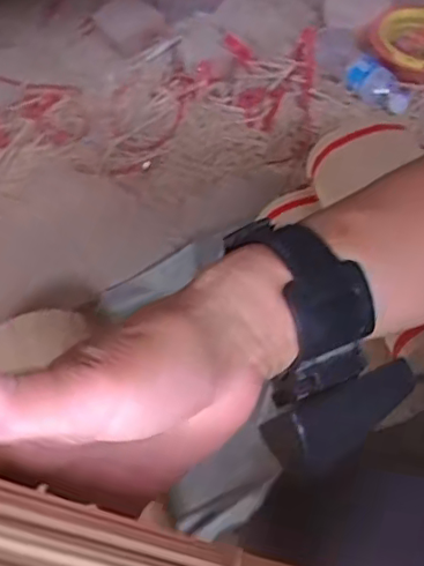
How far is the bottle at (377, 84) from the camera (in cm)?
120.8
